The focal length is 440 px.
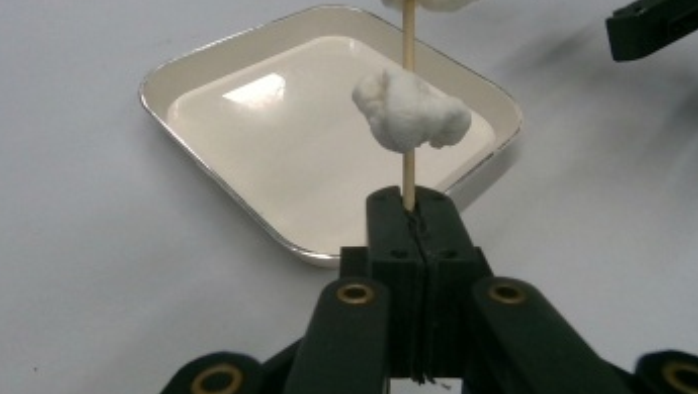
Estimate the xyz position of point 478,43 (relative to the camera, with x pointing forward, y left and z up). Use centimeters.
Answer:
(30.2, -9.0, 10.7)

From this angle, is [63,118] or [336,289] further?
[63,118]

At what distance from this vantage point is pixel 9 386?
5.47 inches

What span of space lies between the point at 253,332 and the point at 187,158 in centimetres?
9.4

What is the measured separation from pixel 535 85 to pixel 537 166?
0.076m

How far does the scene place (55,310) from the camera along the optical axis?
156 mm

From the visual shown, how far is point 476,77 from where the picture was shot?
241mm

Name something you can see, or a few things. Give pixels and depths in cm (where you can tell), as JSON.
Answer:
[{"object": "thin wooden skewer", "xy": [407, 164]}, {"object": "tray", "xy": [237, 67], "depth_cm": 25.0}]

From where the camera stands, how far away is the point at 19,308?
155mm

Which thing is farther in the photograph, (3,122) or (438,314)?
(3,122)

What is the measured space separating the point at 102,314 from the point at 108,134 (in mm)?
96

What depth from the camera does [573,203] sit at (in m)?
0.211

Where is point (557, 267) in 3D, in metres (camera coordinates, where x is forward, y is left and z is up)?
(0.185, -0.089, -0.030)

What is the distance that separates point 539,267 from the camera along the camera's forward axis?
18.5 cm

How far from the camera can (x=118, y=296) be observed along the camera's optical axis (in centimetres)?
16.1

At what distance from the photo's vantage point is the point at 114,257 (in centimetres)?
17.1

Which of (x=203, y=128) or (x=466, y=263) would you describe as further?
(x=203, y=128)

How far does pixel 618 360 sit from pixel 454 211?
0.116 meters
